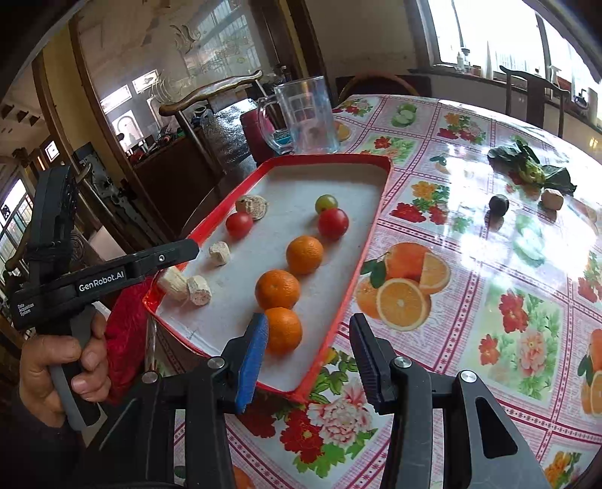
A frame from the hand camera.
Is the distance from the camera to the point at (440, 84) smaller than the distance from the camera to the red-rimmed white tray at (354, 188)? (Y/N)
N

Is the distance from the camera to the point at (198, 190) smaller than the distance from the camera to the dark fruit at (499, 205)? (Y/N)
N

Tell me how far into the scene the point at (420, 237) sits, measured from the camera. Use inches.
8.4 in

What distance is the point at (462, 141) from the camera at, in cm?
30.4 cm

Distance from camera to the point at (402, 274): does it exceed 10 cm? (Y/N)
Y

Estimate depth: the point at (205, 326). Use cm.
20.1 cm

